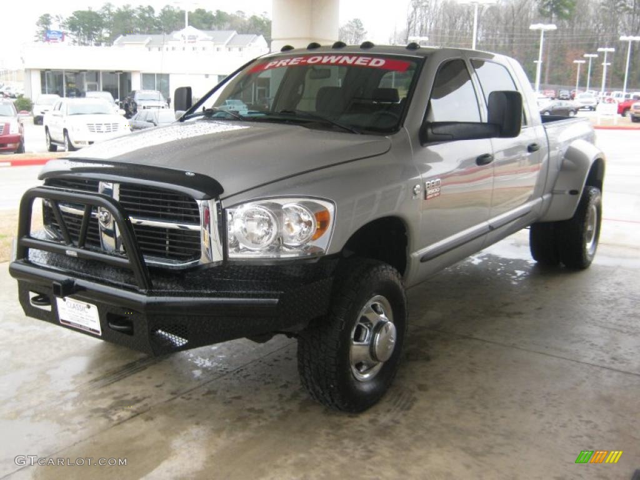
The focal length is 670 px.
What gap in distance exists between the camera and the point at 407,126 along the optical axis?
3836mm

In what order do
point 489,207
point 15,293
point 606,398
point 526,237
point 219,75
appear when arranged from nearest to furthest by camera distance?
1. point 606,398
2. point 489,207
3. point 15,293
4. point 526,237
5. point 219,75

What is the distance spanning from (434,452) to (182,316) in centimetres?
134

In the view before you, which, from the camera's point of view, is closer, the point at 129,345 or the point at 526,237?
the point at 129,345

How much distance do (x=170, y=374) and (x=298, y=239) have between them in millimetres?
1502

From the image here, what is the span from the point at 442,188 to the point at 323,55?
1.27 meters

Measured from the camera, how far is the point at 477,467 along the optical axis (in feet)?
9.95

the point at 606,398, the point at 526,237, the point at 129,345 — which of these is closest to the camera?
the point at 129,345

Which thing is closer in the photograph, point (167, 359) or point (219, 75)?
point (167, 359)

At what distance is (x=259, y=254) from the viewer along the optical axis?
9.78ft

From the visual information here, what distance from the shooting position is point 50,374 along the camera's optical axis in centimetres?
397

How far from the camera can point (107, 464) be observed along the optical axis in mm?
3029

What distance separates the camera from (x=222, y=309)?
9.44ft

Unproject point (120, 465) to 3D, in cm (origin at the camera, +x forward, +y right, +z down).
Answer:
(302, -89, 102)

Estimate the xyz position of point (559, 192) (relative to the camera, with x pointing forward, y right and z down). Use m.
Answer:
(5.85, 2.08, -0.41)

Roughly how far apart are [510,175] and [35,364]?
135 inches

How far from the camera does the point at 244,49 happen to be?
6794cm

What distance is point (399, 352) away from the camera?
3729 millimetres

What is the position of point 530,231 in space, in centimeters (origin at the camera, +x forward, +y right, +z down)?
(661, 207, -8)

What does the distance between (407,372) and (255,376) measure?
0.91 meters

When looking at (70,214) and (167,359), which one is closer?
(70,214)

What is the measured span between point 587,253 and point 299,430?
13.7ft

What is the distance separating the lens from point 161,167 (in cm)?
308
